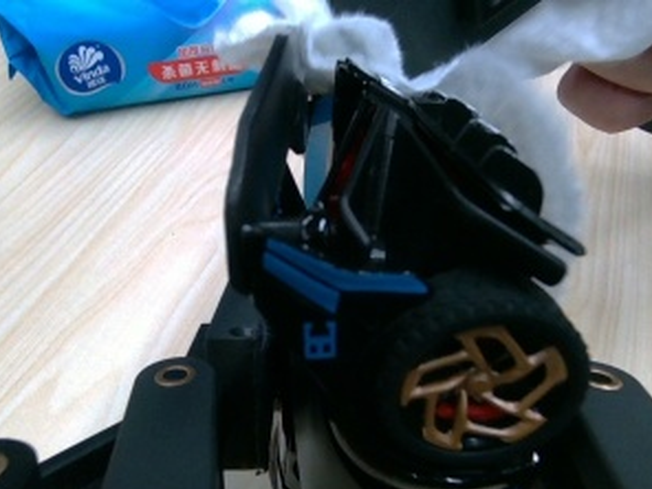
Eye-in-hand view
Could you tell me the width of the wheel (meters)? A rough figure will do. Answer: approximately 0.03 meters
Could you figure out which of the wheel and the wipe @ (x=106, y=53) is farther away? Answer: the wipe
